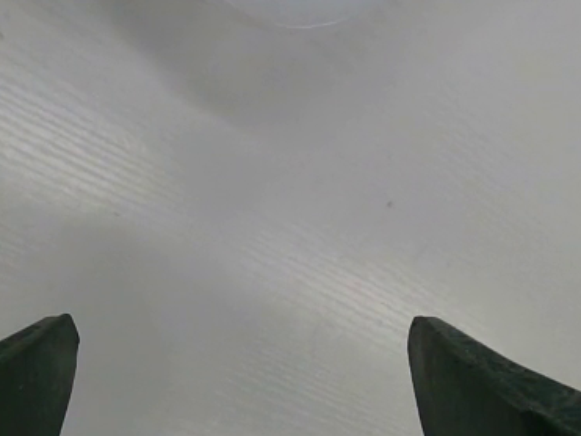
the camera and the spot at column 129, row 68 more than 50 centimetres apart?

No

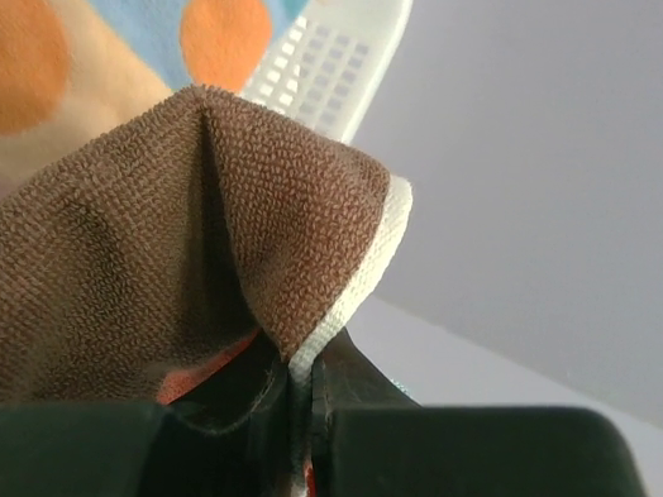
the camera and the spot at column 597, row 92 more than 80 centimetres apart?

No

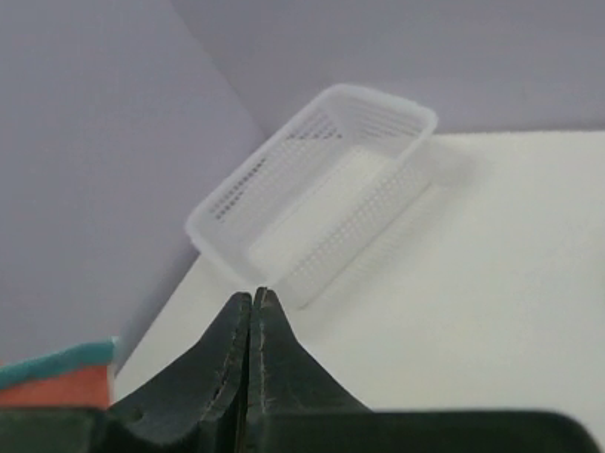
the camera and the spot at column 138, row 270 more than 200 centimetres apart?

No

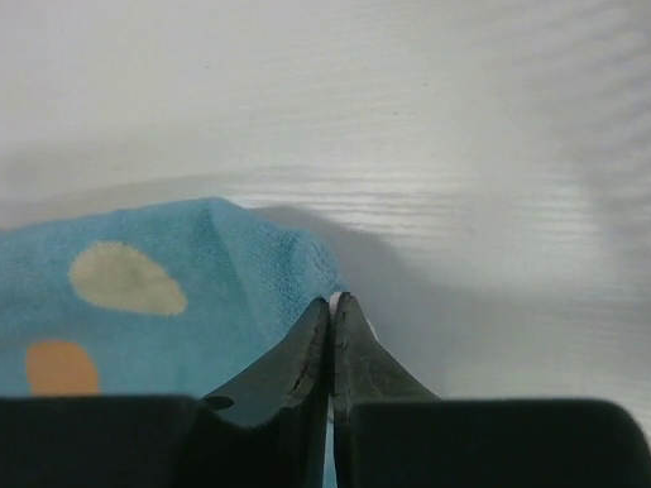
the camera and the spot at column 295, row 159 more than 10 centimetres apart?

Yes

